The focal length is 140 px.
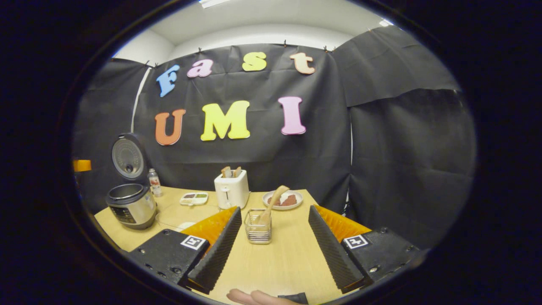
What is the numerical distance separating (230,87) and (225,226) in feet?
3.41

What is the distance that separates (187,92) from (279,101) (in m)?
0.73

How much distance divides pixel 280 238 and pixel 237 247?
13.7 centimetres

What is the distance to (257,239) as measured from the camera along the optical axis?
332 mm

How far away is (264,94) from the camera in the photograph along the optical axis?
884 mm

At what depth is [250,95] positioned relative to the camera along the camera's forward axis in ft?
2.90

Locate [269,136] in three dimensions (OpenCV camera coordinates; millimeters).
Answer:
(-14, -145, 884)

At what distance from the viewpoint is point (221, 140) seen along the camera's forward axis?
880 millimetres

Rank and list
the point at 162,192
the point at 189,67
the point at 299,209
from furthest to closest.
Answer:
the point at 189,67 → the point at 162,192 → the point at 299,209

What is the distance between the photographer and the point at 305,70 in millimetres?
863

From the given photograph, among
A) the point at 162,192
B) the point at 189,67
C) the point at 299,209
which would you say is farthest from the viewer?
the point at 189,67

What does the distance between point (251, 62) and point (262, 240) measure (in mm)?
1271

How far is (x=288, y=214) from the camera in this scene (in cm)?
51.4

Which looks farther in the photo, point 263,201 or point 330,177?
point 330,177

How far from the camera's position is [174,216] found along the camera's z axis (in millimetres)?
413

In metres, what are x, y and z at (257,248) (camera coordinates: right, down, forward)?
(-0.044, 0.308, 0.309)

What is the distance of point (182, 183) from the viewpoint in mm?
843

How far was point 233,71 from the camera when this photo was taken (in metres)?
0.85

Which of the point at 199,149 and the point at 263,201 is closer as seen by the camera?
the point at 263,201

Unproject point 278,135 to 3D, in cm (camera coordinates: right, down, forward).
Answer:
(4.4, -15.1, 88.2)

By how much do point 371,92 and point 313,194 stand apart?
35.57 inches

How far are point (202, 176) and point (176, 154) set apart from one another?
27.5cm
